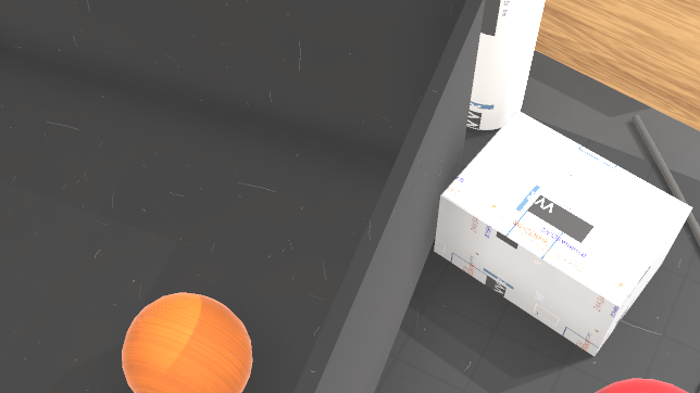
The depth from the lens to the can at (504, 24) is 55.5 cm.
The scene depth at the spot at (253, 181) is 62.3 cm.
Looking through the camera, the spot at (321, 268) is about 58.5 cm away.
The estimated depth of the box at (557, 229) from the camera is 52.3 cm.
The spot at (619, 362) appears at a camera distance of 55.0 cm.
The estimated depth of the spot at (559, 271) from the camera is 51.2 cm.
